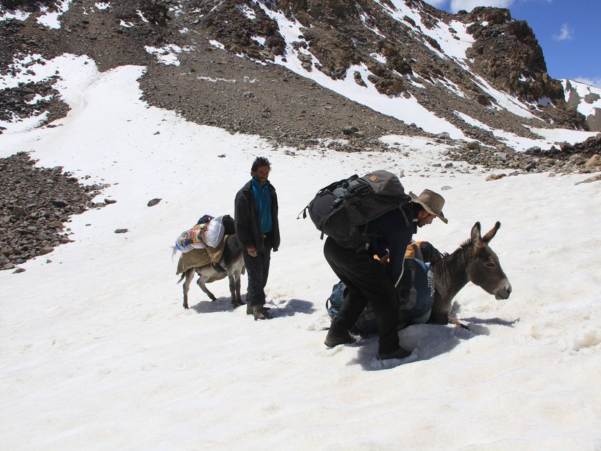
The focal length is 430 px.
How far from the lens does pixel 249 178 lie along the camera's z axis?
18.6m

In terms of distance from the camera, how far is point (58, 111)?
3463 centimetres

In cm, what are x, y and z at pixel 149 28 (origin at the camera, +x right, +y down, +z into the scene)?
(-1743, -2275, 5045)

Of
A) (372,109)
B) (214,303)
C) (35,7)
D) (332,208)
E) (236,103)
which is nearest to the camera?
(332,208)

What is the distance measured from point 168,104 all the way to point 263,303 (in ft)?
92.7

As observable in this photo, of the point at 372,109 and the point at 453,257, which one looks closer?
the point at 453,257

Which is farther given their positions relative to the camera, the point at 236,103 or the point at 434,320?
the point at 236,103

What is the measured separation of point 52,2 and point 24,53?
43.7 ft

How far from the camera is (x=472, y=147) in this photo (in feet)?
69.0

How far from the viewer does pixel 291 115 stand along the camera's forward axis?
29.9 m

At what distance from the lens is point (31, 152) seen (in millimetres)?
25263

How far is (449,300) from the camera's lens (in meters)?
4.07

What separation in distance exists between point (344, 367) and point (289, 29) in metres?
60.1

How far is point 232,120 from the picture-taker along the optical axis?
27.4 m

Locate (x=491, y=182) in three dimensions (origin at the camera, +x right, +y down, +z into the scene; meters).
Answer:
(5.62, -1.27, 12.65)

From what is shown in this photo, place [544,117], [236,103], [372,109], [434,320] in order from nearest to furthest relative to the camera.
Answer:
[434,320], [236,103], [372,109], [544,117]

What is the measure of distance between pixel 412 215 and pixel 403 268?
518 millimetres

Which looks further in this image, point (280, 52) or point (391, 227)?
point (280, 52)

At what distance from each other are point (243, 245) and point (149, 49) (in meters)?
48.1

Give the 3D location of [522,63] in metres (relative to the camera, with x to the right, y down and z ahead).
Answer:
(39.62, -28.89, 76.36)

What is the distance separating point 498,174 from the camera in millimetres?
13435

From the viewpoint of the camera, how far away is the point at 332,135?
80.7ft

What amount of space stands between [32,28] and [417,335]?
5605 centimetres
